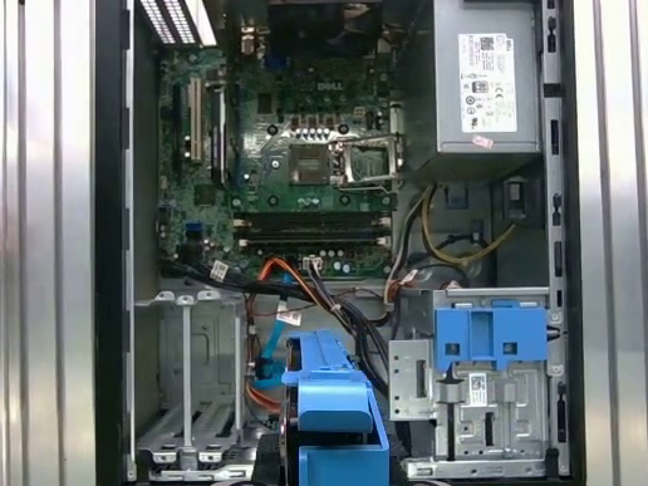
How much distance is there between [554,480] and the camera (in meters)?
0.363

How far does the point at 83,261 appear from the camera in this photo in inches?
20.63

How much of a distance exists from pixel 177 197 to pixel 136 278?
160 mm

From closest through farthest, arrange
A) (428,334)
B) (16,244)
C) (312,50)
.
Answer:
(428,334)
(312,50)
(16,244)

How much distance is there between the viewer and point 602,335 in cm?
55.2

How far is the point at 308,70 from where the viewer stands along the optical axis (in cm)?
53.2

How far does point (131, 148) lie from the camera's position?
14.44 inches

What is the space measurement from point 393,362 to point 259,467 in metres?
0.255

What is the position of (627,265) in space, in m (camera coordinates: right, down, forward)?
(0.330, 0.025, 0.558)

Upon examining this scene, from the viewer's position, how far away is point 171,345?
0.517 meters

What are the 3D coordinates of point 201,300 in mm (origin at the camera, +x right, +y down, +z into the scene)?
(-95, 45, 379)

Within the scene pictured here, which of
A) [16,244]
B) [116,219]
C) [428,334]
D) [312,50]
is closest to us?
[116,219]

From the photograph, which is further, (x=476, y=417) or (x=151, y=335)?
(x=151, y=335)

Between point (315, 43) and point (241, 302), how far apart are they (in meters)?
0.249

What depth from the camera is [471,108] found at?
394 millimetres

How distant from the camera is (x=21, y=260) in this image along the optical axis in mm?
521

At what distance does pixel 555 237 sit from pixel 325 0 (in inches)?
9.92

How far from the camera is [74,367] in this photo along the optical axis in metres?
0.515

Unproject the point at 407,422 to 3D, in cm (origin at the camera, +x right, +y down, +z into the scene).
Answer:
(6.6, 14.2, 39.0)

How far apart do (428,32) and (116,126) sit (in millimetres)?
256

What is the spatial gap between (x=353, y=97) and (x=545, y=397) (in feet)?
1.111

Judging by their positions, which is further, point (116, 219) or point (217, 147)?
point (217, 147)
